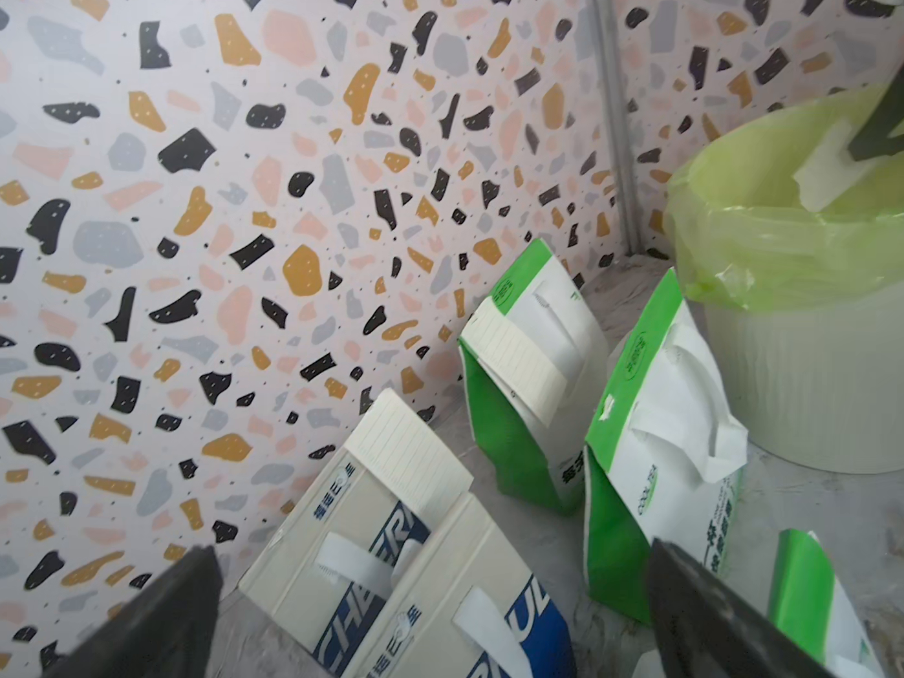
Would the gripper still be short of the green bag at x=534, y=346 after advancing 20 centimeters in the direction it points?
[1] No
[2] Yes
[2]
Must the jaws be moved left so they line up with the green bag at x=534, y=346?
[1] No
[2] Yes
[1]
hmm, the bin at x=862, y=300... left of my hand or right?
[1] left
[2] right
[2]
How far must I push the gripper forward so the fingertips line up with the bin?
[1] 53.5 centimeters
[2] 11.4 centimeters
[3] 24.8 centimeters
[3]
